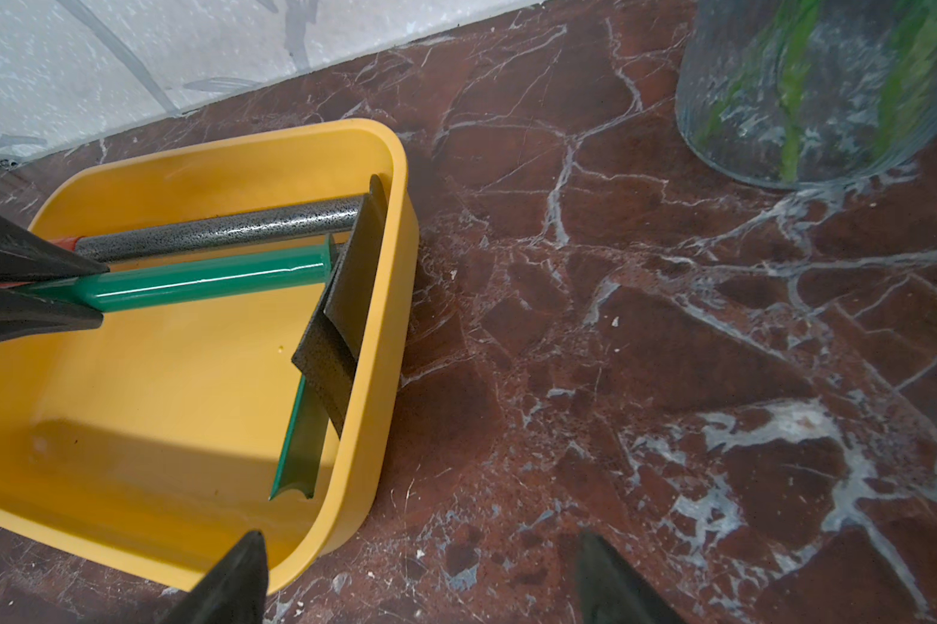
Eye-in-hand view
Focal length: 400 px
Query: What is the fingertip distance to the shallow yellow plastic storage box seen at 106,439? [inches]
Result: 13.3 inches
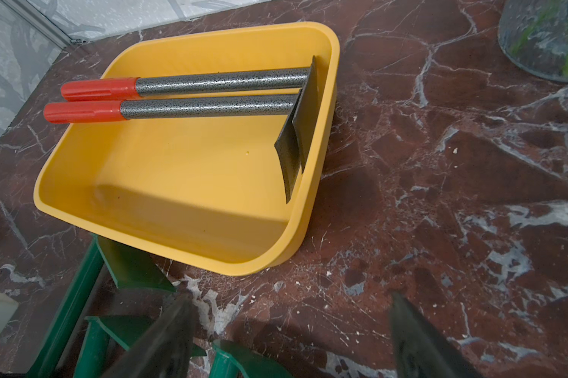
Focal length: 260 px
Query: What is the fingertip distance to the shallow yellow plastic storage box seen at 170,185? [inches]
Result: 11.3 inches
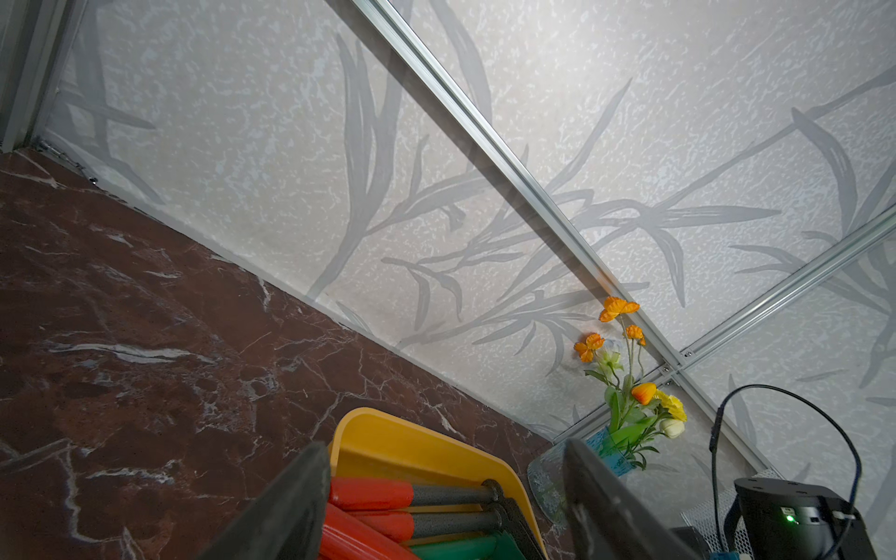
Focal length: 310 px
Query: What is the fingertip distance to the red grip seen at 356,494? [inches]
Result: 9.4 inches
